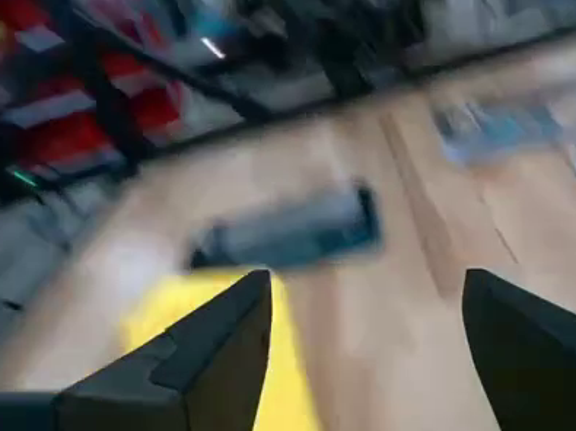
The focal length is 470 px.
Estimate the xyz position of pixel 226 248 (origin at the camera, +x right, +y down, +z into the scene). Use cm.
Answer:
(-5.8, 3.2, 46.7)

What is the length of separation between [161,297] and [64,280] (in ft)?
0.70

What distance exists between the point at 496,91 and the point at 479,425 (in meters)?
0.47

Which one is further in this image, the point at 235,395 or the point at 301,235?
the point at 301,235

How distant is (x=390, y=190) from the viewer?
0.47 metres

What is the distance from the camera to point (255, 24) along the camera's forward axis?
1.770 feet

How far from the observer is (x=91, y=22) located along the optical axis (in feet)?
2.35

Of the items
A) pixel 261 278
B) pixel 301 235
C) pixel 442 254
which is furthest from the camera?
pixel 301 235

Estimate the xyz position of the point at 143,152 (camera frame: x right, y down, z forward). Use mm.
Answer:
(-236, -105, 808)

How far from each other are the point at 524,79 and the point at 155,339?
639 millimetres

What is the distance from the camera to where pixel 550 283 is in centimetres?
29.6

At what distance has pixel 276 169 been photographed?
1.958 ft

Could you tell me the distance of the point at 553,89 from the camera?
0.53 meters

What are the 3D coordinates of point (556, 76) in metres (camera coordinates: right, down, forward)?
(0.334, -0.173, 0.563)

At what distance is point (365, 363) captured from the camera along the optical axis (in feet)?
0.97

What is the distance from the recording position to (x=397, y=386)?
27.2 cm

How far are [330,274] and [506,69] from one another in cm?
44.7

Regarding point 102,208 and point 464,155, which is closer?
point 464,155

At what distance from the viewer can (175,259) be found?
0.48 metres

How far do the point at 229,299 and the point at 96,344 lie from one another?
0.36m

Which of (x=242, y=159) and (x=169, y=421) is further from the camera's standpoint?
(x=242, y=159)

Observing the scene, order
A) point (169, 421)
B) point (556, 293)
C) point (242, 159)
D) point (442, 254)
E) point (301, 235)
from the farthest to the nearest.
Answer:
1. point (242, 159)
2. point (301, 235)
3. point (442, 254)
4. point (556, 293)
5. point (169, 421)

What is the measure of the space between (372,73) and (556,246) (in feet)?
1.58
